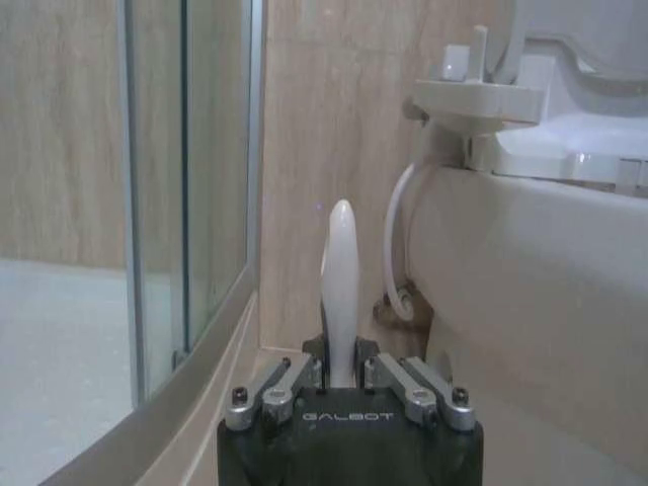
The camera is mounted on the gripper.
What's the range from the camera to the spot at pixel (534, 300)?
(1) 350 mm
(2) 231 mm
1
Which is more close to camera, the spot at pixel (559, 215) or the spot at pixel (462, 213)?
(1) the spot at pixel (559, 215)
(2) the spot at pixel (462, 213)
1
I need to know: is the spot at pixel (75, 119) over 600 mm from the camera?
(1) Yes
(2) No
1
